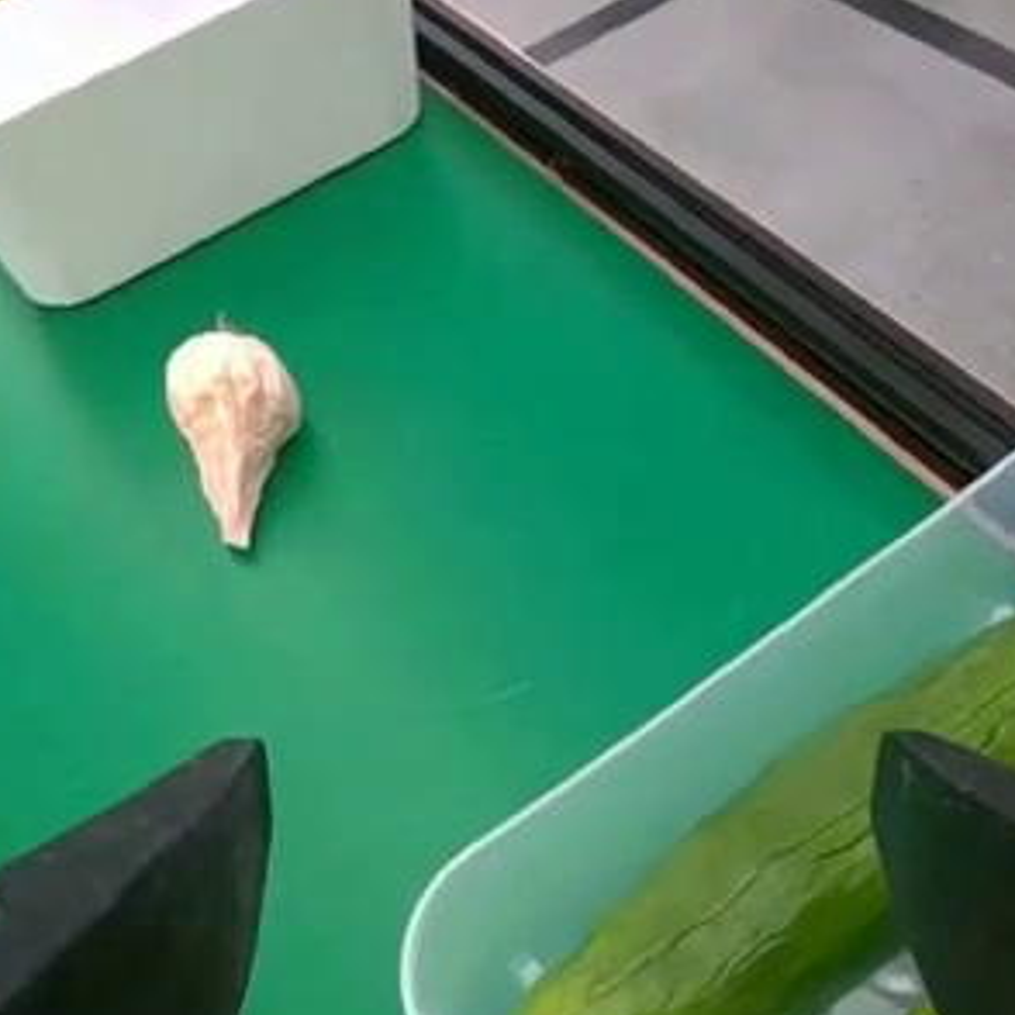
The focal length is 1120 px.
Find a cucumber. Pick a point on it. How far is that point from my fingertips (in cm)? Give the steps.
Where the fingertips would meet: at (556, 792), depth ≈ 10.9 cm
Cucumber: at (747, 923), depth ≈ 22.1 cm
Forward = object depth - fingertip depth = 22.1 - 10.9 = 11.2 cm
Right of the fingertips ≈ 4.9 cm
Down from the fingertips ≈ 4.5 cm
Straight-line distance = sqrt(forward^2 + right^2 + down^2) = sqrt(11.2^2 + 4.9^2 + 4.5^2) = 13.0 cm
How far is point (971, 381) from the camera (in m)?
0.317
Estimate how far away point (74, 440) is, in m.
0.397
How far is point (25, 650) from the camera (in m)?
0.349
